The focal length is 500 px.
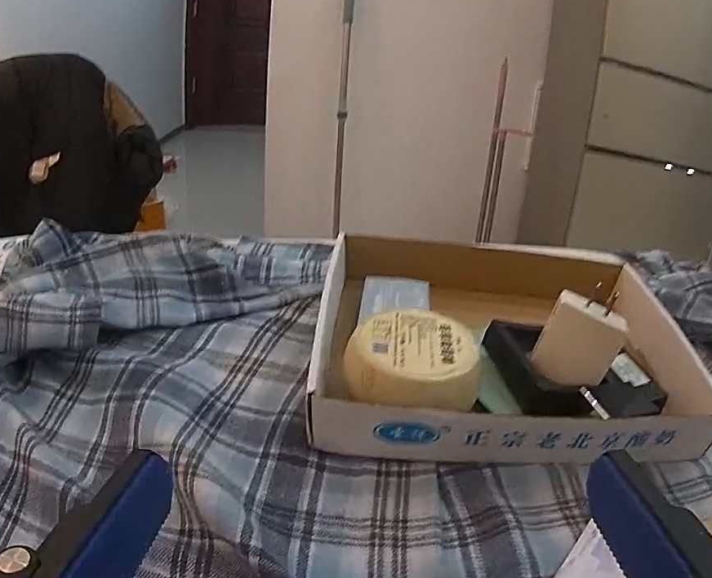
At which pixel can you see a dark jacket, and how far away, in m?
(55, 140), 1.194 m

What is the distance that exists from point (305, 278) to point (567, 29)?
55.34 inches

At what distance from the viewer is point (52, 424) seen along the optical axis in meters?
0.25

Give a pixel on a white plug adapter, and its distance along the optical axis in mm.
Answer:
(577, 339), 268 mm

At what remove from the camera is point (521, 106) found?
1623mm

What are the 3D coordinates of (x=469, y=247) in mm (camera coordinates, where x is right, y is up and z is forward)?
(89, 32, 384)

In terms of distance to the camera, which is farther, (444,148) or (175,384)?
(444,148)

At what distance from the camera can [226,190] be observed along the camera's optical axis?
2.81 meters

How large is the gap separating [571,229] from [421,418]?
1282 mm

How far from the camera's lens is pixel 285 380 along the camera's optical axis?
30.1 cm

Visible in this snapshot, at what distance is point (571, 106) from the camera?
1322mm

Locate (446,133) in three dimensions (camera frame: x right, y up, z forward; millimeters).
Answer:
(311, 547, 1681)

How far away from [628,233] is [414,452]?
136.2cm

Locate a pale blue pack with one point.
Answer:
(393,295)

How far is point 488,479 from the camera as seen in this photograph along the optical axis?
0.24 m

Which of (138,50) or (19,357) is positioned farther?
(138,50)

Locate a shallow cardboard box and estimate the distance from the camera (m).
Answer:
(512, 443), 0.235 m

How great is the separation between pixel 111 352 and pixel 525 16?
5.561 feet

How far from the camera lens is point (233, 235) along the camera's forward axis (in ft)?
7.47

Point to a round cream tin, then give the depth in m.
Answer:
(411,357), 0.244 m

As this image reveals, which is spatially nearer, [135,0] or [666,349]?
[666,349]

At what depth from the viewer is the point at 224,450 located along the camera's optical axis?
243 mm
